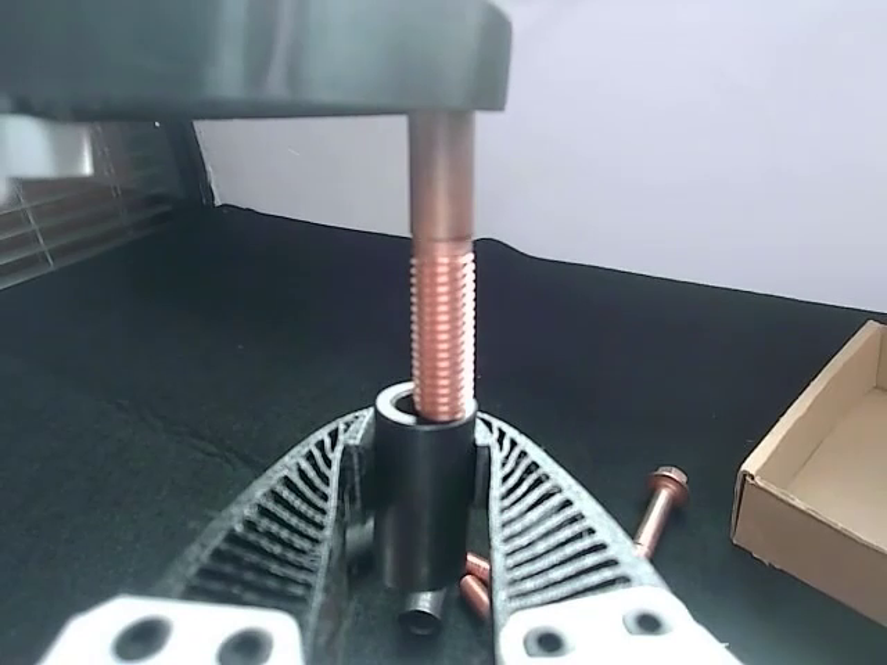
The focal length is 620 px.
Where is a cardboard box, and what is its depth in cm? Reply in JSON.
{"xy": [811, 485], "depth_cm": 29.5}
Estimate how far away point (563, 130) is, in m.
0.490
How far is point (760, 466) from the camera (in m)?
0.257
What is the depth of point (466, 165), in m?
0.101
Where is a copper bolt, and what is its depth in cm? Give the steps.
Position in the image: (670, 488)
Endpoints: (652, 555), (673, 467)
Apparent size = √((673 − 652)² + (555 − 467)²) = 90 px
Actual size ≈ 4.2 cm
Distance from the camera = focal length × actual size ÷ apparent size = 620 × 4.2 ÷ 90 = 28.9 cm
